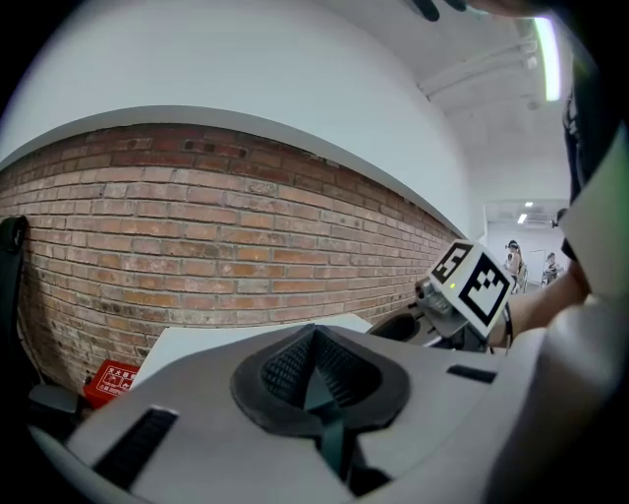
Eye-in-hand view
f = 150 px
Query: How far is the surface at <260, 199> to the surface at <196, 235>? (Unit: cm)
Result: 24.8
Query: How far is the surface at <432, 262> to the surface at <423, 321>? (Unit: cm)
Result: 144.9
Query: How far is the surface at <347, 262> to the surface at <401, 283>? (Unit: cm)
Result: 53.9
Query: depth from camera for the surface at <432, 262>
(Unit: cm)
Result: 119.3
